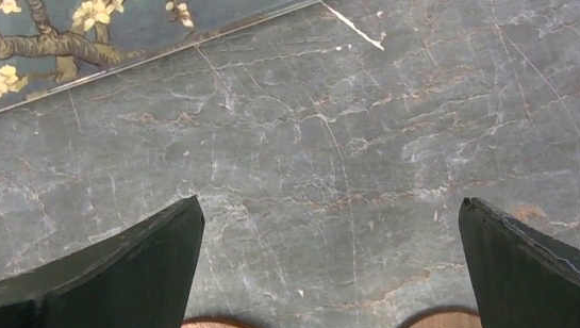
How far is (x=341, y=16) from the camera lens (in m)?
0.288

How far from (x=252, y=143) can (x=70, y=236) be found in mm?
123

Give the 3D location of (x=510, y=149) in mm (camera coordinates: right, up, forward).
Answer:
(136, 9, 271)

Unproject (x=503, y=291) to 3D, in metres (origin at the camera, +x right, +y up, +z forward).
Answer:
(0.052, -0.031, 0.108)

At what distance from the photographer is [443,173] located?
0.898ft

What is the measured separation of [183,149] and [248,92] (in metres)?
0.053

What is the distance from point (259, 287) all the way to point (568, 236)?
189mm

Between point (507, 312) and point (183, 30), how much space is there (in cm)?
24.9

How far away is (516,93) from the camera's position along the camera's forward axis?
274 millimetres

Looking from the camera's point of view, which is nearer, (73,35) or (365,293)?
(365,293)

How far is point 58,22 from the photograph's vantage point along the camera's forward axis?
0.975ft

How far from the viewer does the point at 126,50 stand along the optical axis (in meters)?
0.293

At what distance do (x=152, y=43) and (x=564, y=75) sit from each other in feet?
0.848

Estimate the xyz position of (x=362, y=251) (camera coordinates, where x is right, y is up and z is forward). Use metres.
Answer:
(0.044, -0.053, 0.274)

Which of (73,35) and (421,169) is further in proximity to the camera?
(73,35)

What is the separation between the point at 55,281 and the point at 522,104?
270 millimetres

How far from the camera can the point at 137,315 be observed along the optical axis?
0.345ft

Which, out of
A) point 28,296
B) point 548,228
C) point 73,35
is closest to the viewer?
point 28,296

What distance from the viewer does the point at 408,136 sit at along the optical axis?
278 millimetres

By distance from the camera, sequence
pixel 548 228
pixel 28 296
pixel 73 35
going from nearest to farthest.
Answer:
pixel 28 296, pixel 548 228, pixel 73 35

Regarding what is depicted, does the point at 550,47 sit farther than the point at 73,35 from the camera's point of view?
No

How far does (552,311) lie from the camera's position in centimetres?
8.3

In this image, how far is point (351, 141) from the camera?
0.280 m
